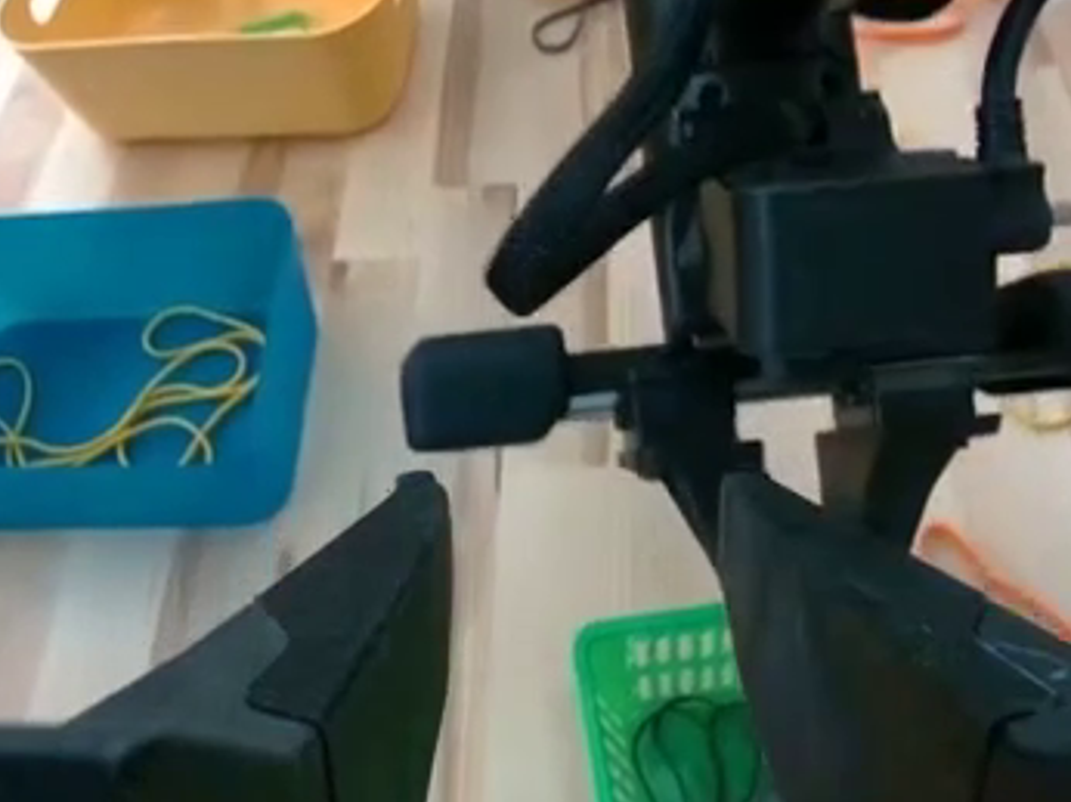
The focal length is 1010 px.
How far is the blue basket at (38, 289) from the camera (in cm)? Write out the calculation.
Actual size ≈ 13.5 cm
Edges: (52, 215), (58, 528)
Apparent size = √((58 - 52)² + (528 - 215)²) = 313 px
Distance from the camera = focal length × actual size / apparent size = 1010 × 13.5 / 313 = 43.6 cm
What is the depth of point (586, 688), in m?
0.298
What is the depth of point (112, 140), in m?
0.550
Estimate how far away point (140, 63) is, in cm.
48.1
